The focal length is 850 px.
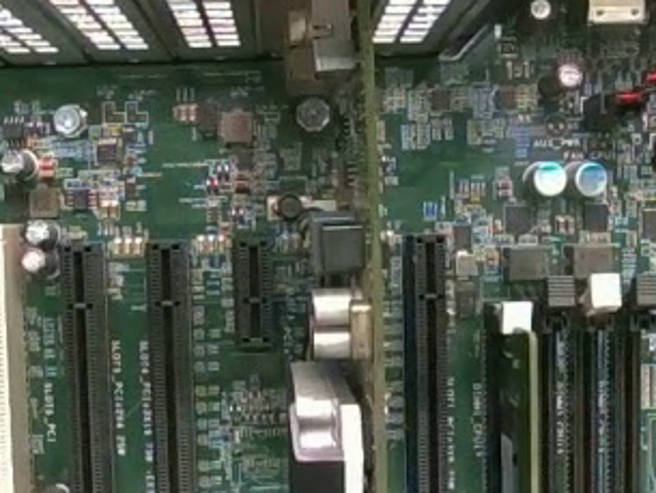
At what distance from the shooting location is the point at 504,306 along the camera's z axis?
0.191 meters

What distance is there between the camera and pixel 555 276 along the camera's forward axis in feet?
0.640

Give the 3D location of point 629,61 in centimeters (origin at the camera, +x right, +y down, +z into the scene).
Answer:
(7.2, -4.4, 20.7)

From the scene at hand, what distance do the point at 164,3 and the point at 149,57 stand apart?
4.5cm

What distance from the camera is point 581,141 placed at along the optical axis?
20.9 cm

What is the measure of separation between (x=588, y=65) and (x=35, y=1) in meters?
0.128

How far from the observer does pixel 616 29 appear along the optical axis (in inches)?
7.90

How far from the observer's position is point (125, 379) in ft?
0.670

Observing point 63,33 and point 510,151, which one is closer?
point 63,33

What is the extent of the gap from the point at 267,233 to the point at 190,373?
1.53 inches

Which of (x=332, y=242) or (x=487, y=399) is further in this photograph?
(x=487, y=399)

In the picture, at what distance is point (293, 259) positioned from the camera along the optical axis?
206 millimetres

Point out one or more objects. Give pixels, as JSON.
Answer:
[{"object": "gpu", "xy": [328, 474]}]

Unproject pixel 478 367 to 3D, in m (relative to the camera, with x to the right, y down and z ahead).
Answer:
(0.037, 0.030, 0.209)

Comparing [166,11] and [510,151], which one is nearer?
[166,11]

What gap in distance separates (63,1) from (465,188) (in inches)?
4.07

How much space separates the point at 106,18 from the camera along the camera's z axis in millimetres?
163

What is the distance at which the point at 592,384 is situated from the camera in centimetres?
20.7
